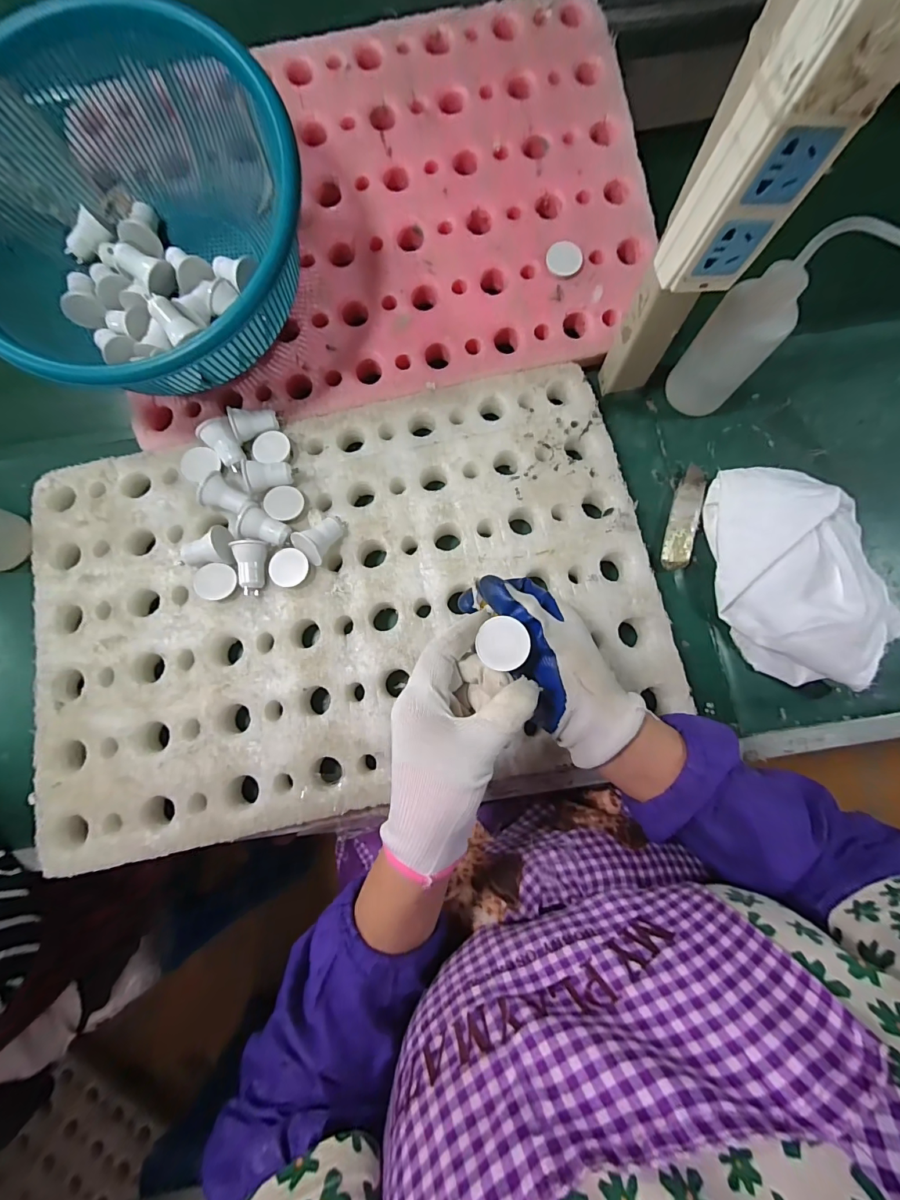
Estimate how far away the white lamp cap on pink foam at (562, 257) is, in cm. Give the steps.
Opposite edges: (545, 259), (584, 259)
Physical size ≈ 3.9 cm
Apparent size = 584 − 545 = 39 px
Focal length ≈ 420 px
Depth = focal length × physical size / apparent size = 420 × 3.9 / 39 = 42.0 cm
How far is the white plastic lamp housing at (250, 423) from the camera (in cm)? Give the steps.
Opposite edges: (230, 425), (279, 425)
Physical size ≈ 4.6 cm
Apparent size = 279 − 230 = 49 px
Depth = focal length × physical size / apparent size = 420 × 4.6 / 49 = 39.4 cm
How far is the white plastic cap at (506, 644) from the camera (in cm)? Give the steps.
Opposite edges: (502, 615), (503, 673)
Physical size ≈ 3.7 cm
Apparent size = √((503 − 502)² + (673 − 615)²) = 58 px
Depth = focal length × physical size / apparent size = 420 × 3.7 / 58 = 26.8 cm
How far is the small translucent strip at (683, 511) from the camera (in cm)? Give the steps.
Opposite edges: (697, 466), (671, 571)
Physical size ≈ 10.7 cm
Apparent size = √((697 − 671)² + (571 − 466)²) = 108 px
Depth = focal length × physical size / apparent size = 420 × 10.7 / 108 = 41.6 cm
